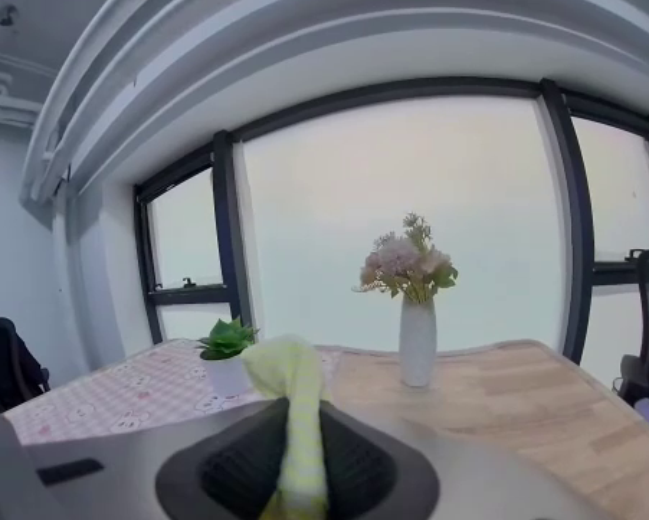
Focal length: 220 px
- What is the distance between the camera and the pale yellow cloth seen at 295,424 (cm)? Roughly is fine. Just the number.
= 8
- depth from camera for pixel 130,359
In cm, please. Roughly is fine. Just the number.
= 56
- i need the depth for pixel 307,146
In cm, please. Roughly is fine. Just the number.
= 106
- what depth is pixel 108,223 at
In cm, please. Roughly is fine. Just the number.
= 113
